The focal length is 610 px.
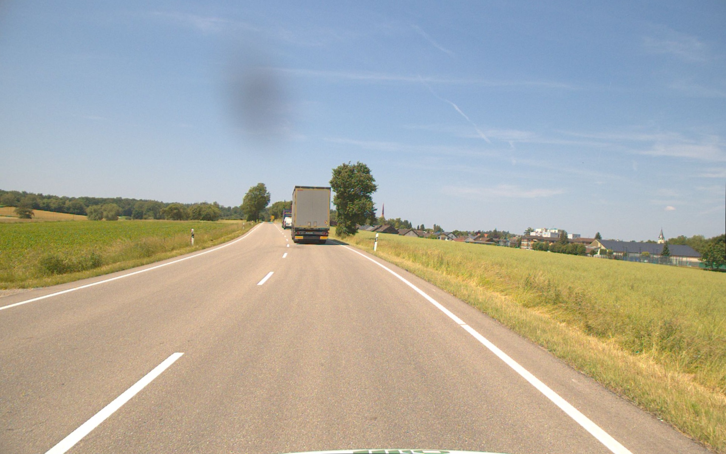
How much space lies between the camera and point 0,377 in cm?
603

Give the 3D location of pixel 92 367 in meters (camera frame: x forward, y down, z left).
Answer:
(6.44, 1.45, 2.92)

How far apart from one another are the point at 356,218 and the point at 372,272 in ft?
192

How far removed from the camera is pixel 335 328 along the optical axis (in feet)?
29.9

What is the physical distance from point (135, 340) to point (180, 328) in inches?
40.6

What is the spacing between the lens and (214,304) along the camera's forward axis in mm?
11488

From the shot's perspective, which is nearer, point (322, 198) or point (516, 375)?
point (516, 375)

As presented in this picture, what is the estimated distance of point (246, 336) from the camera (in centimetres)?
832

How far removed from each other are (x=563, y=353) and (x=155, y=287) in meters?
10.1

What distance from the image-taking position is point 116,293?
42.6ft

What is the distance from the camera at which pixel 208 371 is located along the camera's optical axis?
630 centimetres

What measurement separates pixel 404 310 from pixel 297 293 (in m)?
3.40

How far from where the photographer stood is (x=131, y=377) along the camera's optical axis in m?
6.02

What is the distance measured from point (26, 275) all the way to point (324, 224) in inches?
1074

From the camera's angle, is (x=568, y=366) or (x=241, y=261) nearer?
(x=568, y=366)

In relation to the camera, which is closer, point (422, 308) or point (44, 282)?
point (422, 308)

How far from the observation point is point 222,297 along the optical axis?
12614 millimetres

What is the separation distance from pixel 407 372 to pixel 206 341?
299cm

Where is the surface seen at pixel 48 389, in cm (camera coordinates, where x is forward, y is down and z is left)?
(570, 147, 299)

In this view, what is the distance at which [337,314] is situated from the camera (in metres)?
10.5

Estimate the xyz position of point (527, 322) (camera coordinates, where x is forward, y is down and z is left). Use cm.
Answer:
(953, 148, -248)

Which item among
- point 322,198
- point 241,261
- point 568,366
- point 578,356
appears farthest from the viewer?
point 322,198

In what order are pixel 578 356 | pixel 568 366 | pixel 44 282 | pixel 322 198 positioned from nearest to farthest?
pixel 568 366 → pixel 578 356 → pixel 44 282 → pixel 322 198
